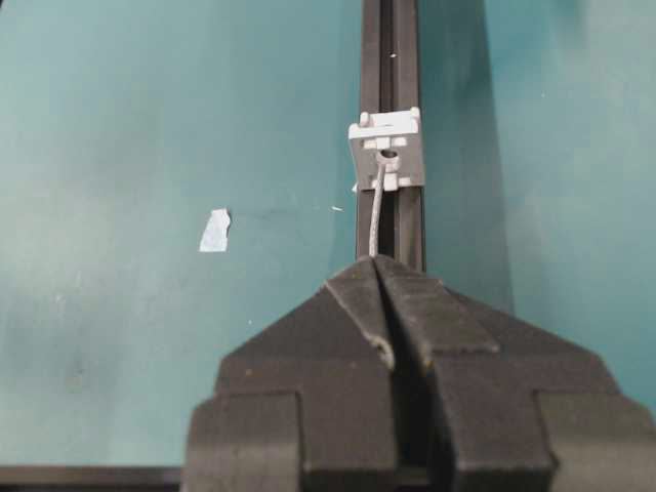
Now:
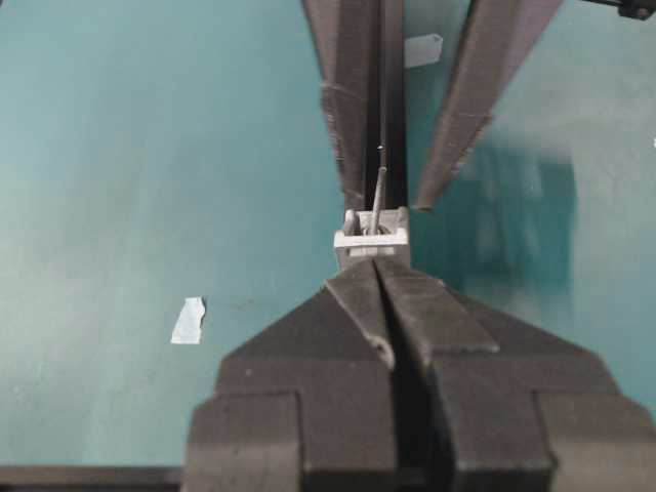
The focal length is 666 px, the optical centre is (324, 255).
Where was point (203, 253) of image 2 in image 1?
[226, 168]
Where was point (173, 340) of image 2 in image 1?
[201, 249]
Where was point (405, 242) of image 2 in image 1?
[416, 133]
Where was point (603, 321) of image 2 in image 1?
[612, 217]
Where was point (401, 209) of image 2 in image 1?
[414, 110]
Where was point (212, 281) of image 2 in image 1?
[236, 193]
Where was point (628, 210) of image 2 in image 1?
[640, 111]
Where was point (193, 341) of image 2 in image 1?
[220, 249]
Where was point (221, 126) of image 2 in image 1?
[239, 47]
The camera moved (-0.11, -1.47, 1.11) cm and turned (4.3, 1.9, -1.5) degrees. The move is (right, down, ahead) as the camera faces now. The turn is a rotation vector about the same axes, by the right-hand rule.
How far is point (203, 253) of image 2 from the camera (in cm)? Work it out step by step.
Match in image 1: (226, 168)
Lens distortion: small
Without the rotation = (226, 168) rotated by (-4.3, -1.9, 1.5) degrees = (206, 215)
Disparity in y = 215 − 253 = -38 px
Pixels from centre = 215 − 255 = -40 px
Depth = (focal length × move down − pixels from centre × move ahead) ÷ disparity = (666 × (-1.47) − (-40) × 1.11) ÷ (-38) = (-979.02 − (-44.4)) ÷ (-38) = -934.62 ÷ (-38) = 24.6 cm
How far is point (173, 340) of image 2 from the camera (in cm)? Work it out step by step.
Match in image 1: (201, 249)
Lens distortion: small
Without the rotation = (201, 249) rotated by (-4.3, -1.9, 1.5) degrees = (177, 296)
Disparity in y = 296 − 340 = -44 px
Pixels from centre = 296 − 255 = 41 px
Depth = (focal length × move down − pixels from centre × move ahead) ÷ disparity = (666 × (-1.47) − 41 × 1.11) ÷ (-44) = (-979.02 − 45.51) ÷ (-44) = -1024.53 ÷ (-44) = 23.3 cm
